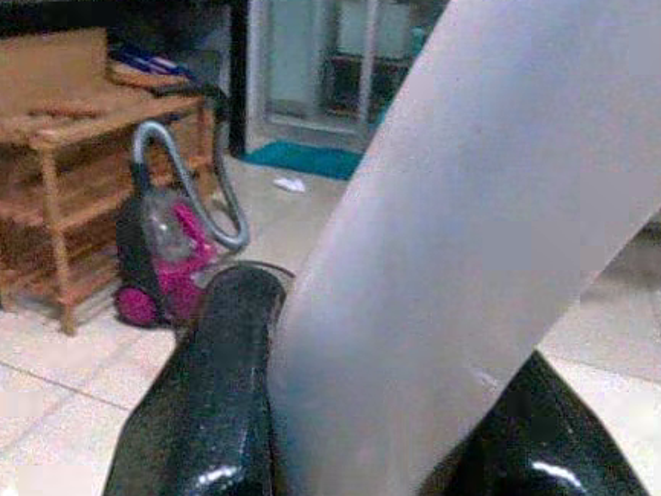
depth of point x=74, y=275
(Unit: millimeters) 1313 millimeters.
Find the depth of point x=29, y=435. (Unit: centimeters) 101.8 centimeters.
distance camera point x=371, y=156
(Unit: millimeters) 62 millimeters.
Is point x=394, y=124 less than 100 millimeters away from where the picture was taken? Yes.
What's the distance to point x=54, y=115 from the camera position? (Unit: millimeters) 1222 millimeters.
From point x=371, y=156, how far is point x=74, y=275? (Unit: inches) 54.1 inches.
